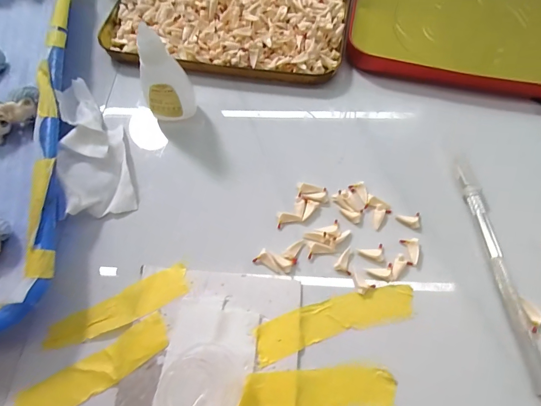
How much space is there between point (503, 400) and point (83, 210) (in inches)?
10.12

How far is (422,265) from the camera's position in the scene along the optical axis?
195mm

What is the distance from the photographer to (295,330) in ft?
0.586

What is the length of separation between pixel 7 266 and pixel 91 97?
0.438 ft

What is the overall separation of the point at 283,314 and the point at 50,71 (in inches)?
9.10

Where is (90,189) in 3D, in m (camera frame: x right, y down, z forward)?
(-0.117, -0.009, 0.207)

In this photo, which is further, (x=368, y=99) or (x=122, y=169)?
(x=368, y=99)

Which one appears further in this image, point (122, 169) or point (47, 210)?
point (122, 169)

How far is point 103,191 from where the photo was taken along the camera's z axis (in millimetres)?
211

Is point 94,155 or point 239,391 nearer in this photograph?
point 239,391

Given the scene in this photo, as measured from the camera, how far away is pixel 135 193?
0.215m

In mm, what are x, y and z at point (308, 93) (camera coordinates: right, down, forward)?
(30, -86, 253)

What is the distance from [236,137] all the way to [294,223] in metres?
0.079

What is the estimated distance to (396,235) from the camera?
20.3 cm

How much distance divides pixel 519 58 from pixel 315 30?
0.558 ft

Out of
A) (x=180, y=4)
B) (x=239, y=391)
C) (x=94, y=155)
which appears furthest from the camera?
(x=180, y=4)

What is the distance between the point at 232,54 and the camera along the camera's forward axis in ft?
0.809

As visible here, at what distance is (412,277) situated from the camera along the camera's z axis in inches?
7.53

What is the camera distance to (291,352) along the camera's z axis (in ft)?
0.571

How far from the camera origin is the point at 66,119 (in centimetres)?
21.7

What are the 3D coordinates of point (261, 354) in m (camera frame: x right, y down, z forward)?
(-0.005, 0.081, 0.172)

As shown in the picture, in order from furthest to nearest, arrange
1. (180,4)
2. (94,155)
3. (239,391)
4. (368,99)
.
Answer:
(180,4) → (368,99) → (94,155) → (239,391)

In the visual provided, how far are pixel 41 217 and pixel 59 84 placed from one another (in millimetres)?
106
